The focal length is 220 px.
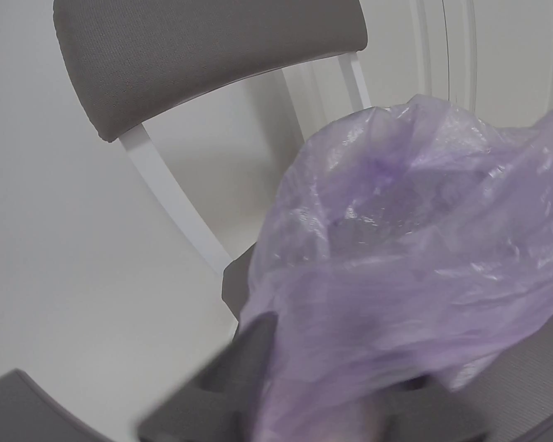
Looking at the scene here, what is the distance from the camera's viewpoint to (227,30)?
5.78 inches

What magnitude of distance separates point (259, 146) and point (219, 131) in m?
0.159

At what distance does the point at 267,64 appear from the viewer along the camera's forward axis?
185mm

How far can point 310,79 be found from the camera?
44.9 cm

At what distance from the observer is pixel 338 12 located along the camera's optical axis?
203mm

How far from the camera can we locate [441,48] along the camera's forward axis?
29.6cm

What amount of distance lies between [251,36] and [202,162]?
0.376m

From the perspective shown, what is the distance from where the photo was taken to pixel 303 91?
0.477 meters

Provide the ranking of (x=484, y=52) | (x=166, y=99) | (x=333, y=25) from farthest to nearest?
(x=484, y=52) > (x=333, y=25) > (x=166, y=99)

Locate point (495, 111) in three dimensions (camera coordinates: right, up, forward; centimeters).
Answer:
(55.2, 27.9, 32.8)

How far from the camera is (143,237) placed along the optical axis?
0.392 meters

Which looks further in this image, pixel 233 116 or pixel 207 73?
pixel 233 116

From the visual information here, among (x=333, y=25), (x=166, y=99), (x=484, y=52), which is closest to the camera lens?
(x=166, y=99)

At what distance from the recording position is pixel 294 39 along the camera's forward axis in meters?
0.185

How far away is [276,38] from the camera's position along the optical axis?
0.174 metres

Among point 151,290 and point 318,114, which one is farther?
point 318,114

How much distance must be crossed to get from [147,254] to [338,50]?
0.479 meters

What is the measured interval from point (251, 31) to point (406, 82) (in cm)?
42.0

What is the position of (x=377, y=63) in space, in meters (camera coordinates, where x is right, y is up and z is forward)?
(0.217, 0.358, 0.375)

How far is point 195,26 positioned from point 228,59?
41 millimetres

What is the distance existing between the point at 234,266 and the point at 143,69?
21.4cm

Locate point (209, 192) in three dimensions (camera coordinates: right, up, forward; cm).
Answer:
(-16.9, 6.9, 52.9)

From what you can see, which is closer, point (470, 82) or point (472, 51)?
point (472, 51)
